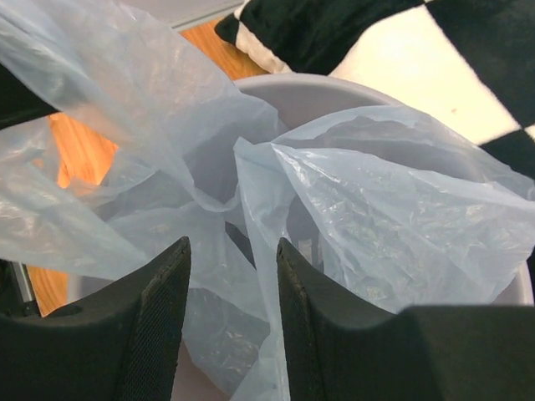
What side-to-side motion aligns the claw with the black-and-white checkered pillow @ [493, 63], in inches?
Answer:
Right by 8.8 in.
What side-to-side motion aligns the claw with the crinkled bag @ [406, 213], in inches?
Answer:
Right by 2.7 in.
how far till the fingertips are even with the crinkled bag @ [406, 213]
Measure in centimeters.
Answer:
0.6 cm.
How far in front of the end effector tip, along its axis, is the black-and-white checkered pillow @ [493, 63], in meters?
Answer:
0.216 m.
